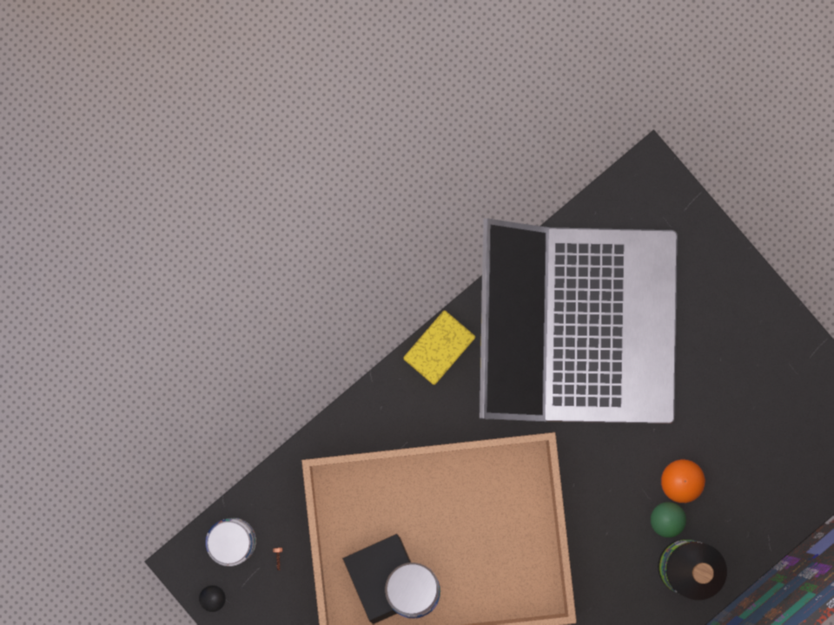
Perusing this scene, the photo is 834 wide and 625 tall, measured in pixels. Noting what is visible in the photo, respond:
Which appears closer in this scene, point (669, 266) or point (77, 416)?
point (669, 266)

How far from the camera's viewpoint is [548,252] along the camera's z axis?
4944 mm

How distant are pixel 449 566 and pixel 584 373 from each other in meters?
0.38

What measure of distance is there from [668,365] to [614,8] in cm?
95.3

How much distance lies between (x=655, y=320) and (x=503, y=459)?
1.088 feet

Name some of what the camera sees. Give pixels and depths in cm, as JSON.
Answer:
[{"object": "box", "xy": [375, 575], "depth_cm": 485.7}, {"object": "ball", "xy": [668, 519], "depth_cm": 487.8}]

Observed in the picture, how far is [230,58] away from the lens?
562.9 cm

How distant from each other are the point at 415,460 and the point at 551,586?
297 mm

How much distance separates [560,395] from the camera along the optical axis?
4933mm

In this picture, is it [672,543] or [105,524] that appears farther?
[105,524]

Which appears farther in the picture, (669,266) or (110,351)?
(110,351)

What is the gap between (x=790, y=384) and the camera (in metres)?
4.95

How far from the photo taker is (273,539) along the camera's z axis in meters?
4.93

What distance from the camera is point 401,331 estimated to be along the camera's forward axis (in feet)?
18.39

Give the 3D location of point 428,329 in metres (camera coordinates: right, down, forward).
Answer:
(0.019, 0.027, 4.918)

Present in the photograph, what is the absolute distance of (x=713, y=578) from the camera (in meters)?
4.66

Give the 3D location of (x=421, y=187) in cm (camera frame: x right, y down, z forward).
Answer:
(0.9, -22.8, 561.8)

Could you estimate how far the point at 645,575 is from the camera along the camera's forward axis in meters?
4.93
